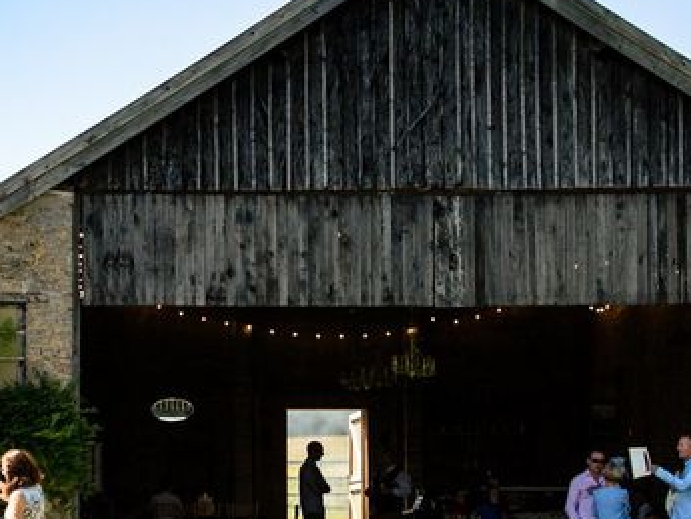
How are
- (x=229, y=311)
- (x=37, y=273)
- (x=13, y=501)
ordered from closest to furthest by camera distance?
(x=13, y=501)
(x=37, y=273)
(x=229, y=311)

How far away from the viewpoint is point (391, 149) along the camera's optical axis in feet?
69.0

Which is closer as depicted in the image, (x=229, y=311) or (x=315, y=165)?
(x=315, y=165)

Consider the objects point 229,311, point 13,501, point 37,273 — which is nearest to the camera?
point 13,501

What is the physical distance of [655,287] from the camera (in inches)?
838

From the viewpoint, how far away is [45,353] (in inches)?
804

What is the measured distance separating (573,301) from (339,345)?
11124mm

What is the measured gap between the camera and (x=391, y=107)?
21.1 meters

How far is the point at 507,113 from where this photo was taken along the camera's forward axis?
2118 cm

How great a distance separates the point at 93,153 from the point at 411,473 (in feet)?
40.3

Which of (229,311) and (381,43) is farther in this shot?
(229,311)

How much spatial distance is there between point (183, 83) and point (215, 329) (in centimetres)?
1132

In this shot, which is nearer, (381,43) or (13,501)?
(13,501)

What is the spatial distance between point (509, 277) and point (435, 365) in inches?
418

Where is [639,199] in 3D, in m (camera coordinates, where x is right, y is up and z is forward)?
(3.10, 0.63, 21.32)

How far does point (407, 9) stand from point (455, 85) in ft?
3.15

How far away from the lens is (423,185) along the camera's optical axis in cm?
2101

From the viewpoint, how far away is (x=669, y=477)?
755 inches

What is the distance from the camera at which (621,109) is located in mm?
21282

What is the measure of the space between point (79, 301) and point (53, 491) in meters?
1.97

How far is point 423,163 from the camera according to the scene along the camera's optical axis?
21.1 meters

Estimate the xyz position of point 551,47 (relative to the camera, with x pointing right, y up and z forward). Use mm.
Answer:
(2176, 2243, 21295)

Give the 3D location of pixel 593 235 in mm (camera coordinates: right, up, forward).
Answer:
(2610, 253, 21238)
